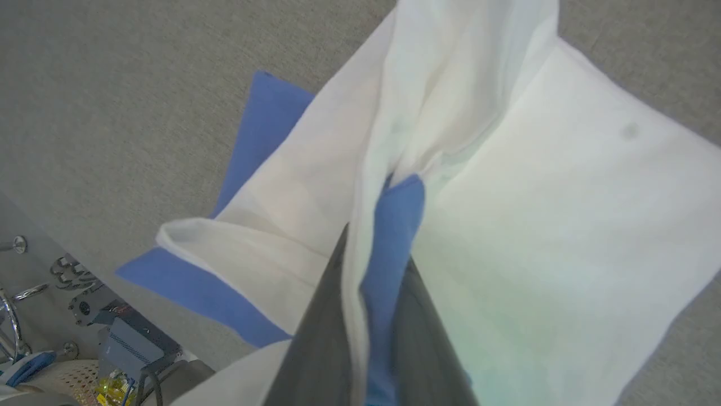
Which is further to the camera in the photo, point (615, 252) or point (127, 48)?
point (127, 48)

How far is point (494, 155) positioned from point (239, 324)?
0.465ft

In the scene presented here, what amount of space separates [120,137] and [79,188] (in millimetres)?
49

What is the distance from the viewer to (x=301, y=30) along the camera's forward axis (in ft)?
0.414

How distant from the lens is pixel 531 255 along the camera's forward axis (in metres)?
0.119

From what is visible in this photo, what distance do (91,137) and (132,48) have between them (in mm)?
58

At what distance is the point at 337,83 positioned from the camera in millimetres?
124

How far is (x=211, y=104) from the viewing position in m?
0.136

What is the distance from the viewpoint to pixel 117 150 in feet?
0.496

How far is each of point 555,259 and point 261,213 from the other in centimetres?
13.2

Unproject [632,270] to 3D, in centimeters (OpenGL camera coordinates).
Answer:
(11.5, -3.0, -11.3)

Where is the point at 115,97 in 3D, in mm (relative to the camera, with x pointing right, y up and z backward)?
(-134, 56, -146)

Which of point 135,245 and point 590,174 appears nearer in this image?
point 590,174

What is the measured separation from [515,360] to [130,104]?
231mm

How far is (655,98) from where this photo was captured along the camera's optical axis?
0.356 feet

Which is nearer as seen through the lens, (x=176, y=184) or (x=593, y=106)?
(x=593, y=106)

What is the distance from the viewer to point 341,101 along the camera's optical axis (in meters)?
0.124

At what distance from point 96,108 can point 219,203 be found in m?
0.093

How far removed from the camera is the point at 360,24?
0.402 ft

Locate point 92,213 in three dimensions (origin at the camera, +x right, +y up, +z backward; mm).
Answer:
(-166, -8, -164)

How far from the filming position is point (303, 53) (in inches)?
4.99
